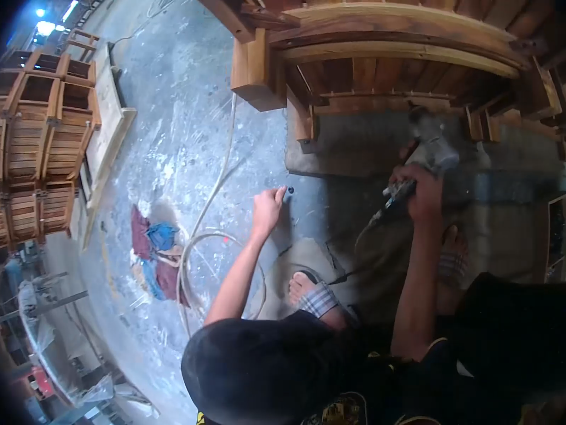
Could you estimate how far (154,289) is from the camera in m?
0.797

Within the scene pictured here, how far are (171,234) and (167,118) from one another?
450mm

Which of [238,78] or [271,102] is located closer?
[238,78]

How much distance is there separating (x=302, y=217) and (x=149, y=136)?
28.17 inches

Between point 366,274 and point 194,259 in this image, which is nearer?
point 366,274

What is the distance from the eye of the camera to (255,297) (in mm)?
643

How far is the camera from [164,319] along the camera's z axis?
80.2 centimetres

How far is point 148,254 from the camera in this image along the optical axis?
77.0 cm

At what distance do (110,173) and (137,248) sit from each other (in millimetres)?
451

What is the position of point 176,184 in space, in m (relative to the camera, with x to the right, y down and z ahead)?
(-0.377, -0.097, 0.697)

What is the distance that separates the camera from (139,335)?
0.960 meters

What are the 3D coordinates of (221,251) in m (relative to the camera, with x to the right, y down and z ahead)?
(-0.198, 0.124, 0.670)

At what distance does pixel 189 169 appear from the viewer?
674mm

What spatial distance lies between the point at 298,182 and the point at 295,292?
0.295 m

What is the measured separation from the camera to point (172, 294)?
766mm

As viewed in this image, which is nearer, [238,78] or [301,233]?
[238,78]

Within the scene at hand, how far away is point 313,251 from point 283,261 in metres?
0.093

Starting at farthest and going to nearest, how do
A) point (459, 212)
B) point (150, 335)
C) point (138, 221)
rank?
point (150, 335) → point (138, 221) → point (459, 212)

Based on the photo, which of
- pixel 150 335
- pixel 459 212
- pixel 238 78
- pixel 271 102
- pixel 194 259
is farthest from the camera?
pixel 150 335

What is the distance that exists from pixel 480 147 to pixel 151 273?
127.1 centimetres

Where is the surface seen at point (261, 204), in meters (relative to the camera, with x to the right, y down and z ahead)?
(-0.049, -0.019, 0.497)

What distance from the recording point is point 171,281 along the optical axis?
0.757 meters

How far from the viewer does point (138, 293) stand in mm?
869
